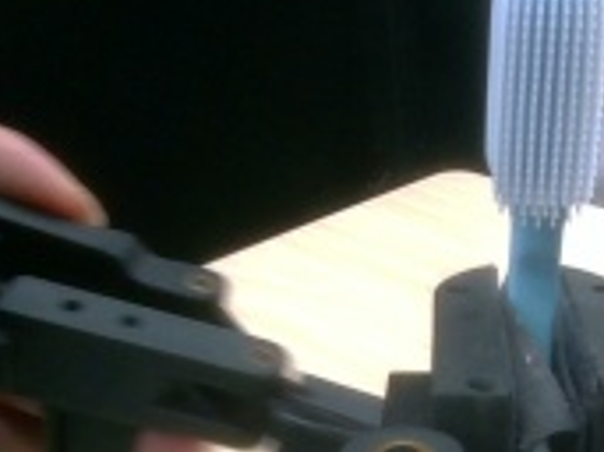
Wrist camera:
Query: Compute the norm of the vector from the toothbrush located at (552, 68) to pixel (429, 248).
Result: 0.451 metres
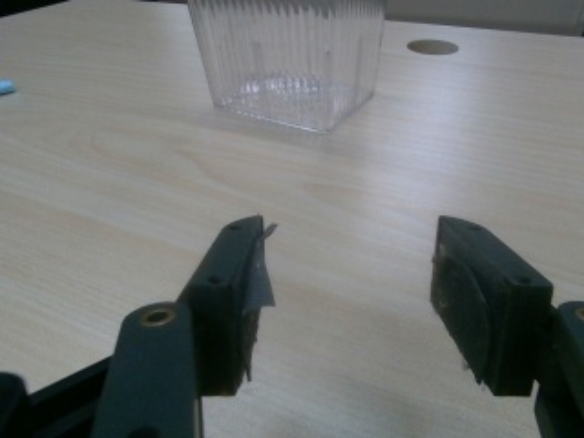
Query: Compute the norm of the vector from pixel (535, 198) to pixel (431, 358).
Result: 0.114 metres
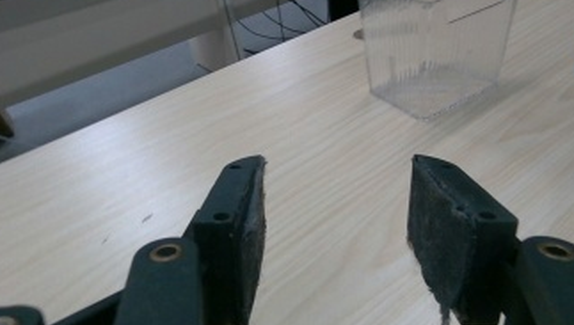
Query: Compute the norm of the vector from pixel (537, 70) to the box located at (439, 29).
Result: 0.160 metres
